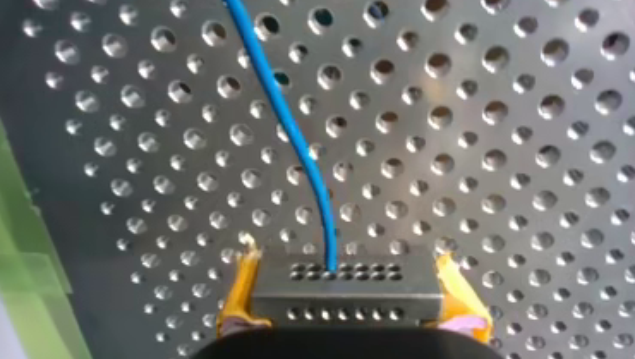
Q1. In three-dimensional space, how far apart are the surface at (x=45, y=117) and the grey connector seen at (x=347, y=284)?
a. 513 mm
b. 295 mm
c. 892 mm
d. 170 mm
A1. d

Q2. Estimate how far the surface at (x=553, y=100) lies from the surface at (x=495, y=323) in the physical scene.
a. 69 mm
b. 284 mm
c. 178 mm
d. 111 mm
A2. d

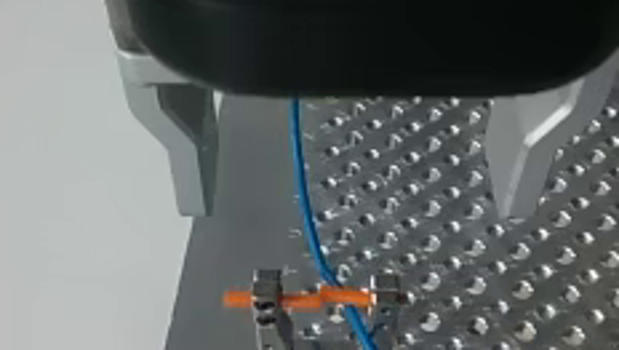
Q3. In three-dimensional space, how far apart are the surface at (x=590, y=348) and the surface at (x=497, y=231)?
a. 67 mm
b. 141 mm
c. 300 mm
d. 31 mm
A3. a

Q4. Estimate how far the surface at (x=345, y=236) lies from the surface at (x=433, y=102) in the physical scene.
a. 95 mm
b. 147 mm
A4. a

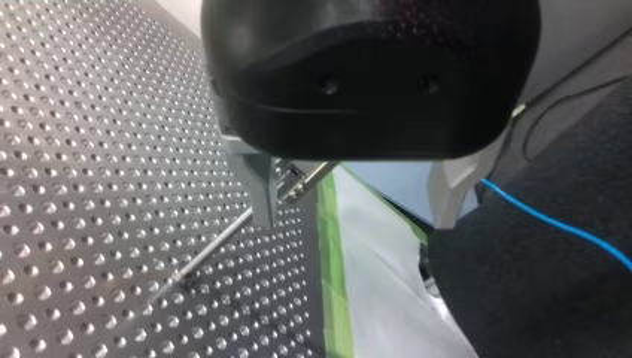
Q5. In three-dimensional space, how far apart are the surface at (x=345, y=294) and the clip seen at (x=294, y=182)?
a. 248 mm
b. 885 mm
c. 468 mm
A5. a

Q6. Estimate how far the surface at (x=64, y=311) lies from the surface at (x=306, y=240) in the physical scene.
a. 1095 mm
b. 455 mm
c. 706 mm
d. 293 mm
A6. d

